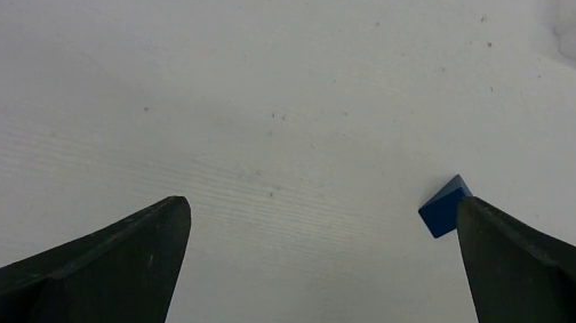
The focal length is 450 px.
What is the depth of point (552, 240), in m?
0.098
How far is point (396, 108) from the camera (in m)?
0.381
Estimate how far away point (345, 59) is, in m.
0.368
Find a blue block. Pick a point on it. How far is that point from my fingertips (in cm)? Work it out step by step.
Where the fingertips would meet: pixel (318, 227), depth ≈ 14.8 cm
Blue block: pixel (439, 212), depth ≈ 36.5 cm
Ahead = object depth - fingertip depth = 36.5 - 14.8 = 21.7 cm
Right of the fingertips ≈ 8.7 cm
Down from the fingertips ≈ 2.4 cm
Total distance = sqrt(ahead^2 + right^2 + down^2) = sqrt(21.7^2 + 8.7^2 + 2.4^2) = 23.5 cm
